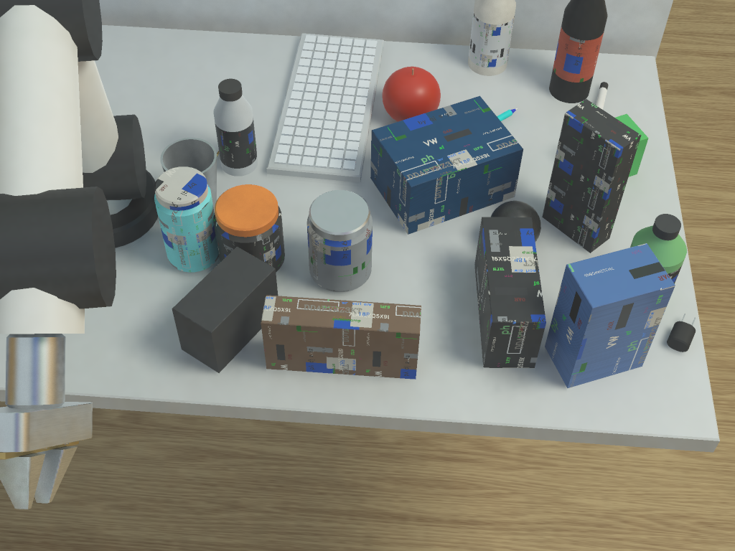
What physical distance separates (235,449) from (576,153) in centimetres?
115.6

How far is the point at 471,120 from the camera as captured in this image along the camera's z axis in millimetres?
1306

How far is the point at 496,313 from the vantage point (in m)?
1.105

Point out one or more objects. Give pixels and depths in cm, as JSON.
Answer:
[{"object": "box", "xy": [607, 314], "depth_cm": 105.1}]

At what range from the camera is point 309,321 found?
3.589ft

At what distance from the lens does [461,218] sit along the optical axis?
131.9 centimetres

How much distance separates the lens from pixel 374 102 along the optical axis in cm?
146.4

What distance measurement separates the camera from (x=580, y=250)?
1.286m

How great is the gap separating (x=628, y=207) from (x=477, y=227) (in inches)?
8.27

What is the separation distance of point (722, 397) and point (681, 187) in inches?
25.34

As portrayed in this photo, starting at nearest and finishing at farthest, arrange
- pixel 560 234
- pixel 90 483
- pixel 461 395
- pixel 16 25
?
1. pixel 16 25
2. pixel 461 395
3. pixel 560 234
4. pixel 90 483

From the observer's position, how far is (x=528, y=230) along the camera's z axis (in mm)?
1183

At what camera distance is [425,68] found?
1.514 meters

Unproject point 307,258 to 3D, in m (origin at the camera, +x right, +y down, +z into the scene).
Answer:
(-0.077, -0.022, 1.272)

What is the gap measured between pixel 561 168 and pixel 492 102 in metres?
0.266

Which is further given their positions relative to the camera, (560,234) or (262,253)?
(560,234)

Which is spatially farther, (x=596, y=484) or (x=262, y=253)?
(x=596, y=484)

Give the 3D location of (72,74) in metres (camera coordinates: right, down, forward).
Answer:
(-0.279, -0.190, 0.934)
